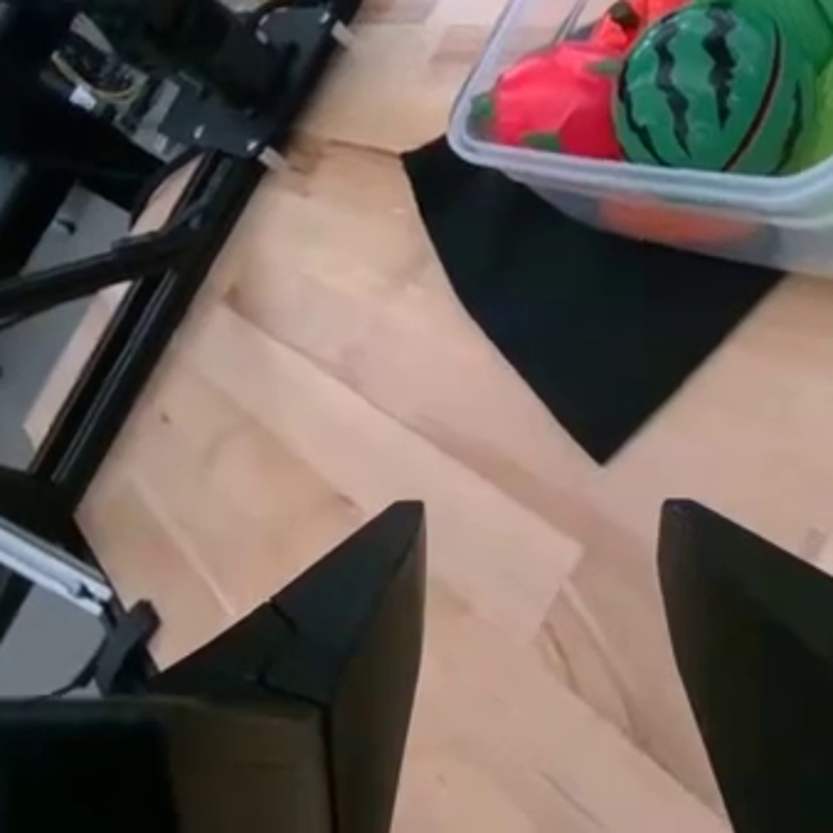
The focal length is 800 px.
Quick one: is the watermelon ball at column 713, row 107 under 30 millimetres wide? nope
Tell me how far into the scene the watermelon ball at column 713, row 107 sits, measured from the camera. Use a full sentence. The distance from the camera to the watermelon ball at column 713, row 107 is 227 millimetres.
